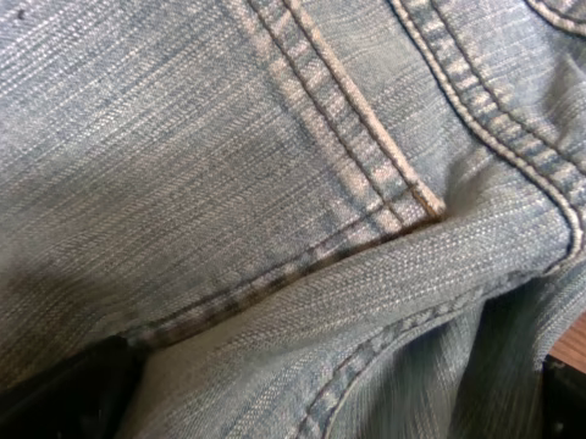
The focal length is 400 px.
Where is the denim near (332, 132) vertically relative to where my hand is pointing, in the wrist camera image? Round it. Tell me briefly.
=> Just 0.05 meters up.
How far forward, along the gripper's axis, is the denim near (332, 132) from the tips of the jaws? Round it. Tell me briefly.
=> About 0.03 meters.
